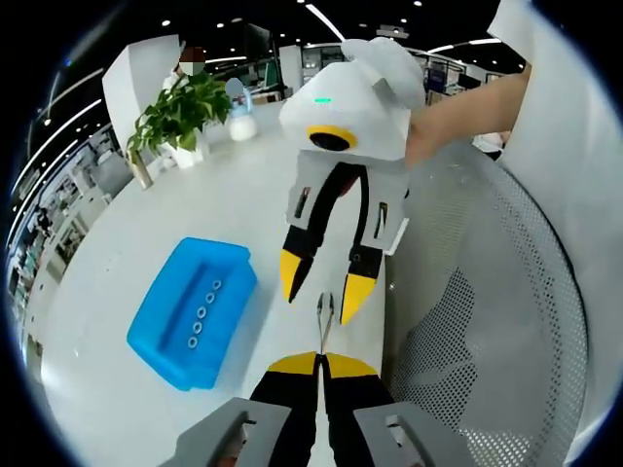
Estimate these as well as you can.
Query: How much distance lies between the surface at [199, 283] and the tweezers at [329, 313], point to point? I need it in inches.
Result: ~7.4in
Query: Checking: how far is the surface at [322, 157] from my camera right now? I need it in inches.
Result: ~5.8in
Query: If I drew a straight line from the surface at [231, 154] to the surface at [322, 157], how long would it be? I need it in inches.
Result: ~22.1in
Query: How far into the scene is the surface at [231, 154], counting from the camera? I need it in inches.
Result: ~21.9in
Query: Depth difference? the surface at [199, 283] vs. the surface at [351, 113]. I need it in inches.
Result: ~6.8in
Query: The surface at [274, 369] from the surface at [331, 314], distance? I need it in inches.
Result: ~5.6in
